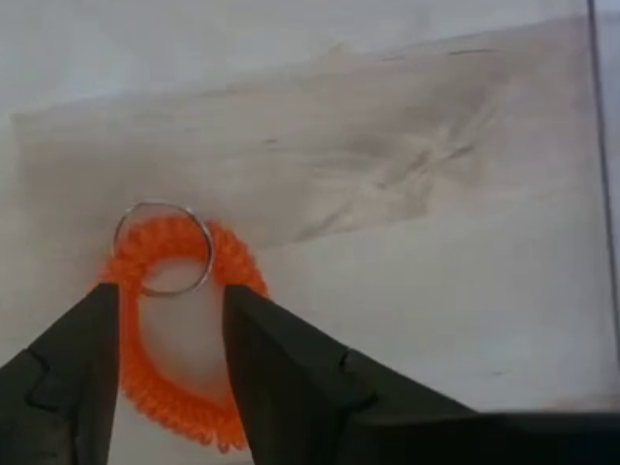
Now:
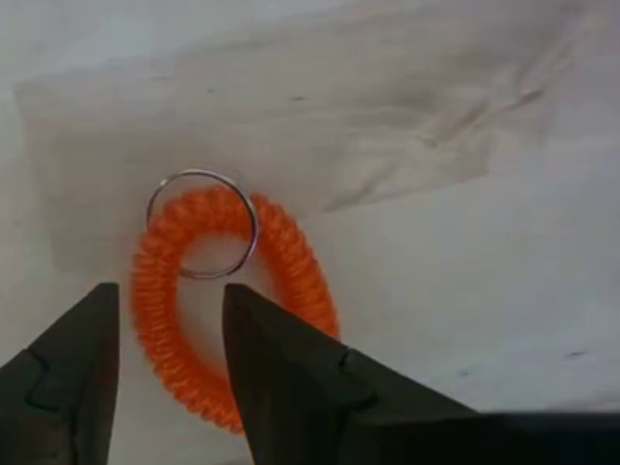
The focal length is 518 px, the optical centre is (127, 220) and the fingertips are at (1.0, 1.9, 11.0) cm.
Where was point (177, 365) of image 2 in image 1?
[138, 377]
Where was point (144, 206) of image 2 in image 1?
[112, 232]
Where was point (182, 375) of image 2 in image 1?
[142, 386]
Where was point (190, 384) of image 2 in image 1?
[150, 394]
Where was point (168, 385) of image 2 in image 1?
[130, 396]
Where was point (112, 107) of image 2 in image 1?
[96, 140]
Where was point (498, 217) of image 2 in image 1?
[436, 253]
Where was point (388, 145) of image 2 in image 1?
[342, 185]
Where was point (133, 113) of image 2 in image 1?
[113, 147]
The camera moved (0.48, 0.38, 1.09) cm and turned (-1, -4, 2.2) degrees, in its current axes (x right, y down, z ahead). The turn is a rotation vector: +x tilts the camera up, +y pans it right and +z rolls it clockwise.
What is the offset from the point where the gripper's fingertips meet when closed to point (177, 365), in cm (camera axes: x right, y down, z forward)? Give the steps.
Same point in image 1: (138, 377)
Lens distortion: small
Without the rotation = (138, 377) rotated by (1, 4, -2.2) degrees = (180, 367)
Parallax in x = 180 - 177 = 3 px, too small to triangulate
Depth by eye ≈ 11.8 cm
Right of the camera = (x - centre x) * depth / focal length = (177 - 127) * 11.8 / 518 = 1.1 cm
Down from the camera = (y - centre y) * depth / focal length = (365 - 220) * 11.8 / 518 = 3.3 cm
From the fingertips = (right, down, depth) - fingertips = (1.1, 3.3, 11.8) - (1.0, 1.9, 11.0) = (0.1, 1.4, 0.8) cm
Would the fingertips close on that exact spot? maybe
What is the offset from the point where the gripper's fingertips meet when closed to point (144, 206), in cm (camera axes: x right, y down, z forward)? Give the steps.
Same point in image 1: (112, 232)
Lens distortion: small
Without the rotation = (112, 232) rotated by (1, 4, -2.2) degrees = (148, 223)
Parallax in y = 223 - 206 = 17 px
Pixels from centre = 223 - 220 = 3 px
Depth = (focal length * move down - pixels from centre * move ahead) / parallax = (518 * 0.38 - 3 * 1.09) / 17 = (196.84 - 3.27) / 17 = 193.57 / 17 = 11.4 cm
Right of the camera = (x - centre x) * depth / focal length = (144 - 127) * 11.4 / 518 = 0.4 cm
Down from the camera = (y - centre y) * depth / focal length = (206 - 220) * 11.4 / 518 = -0.3 cm
From the fingertips = (right, down, depth) - fingertips = (0.4, -0.3, 11.4) - (1.0, 1.9, 11.0) = (-0.6, -2.2, 0.4) cm
Would the fingertips close on that exact spot? no
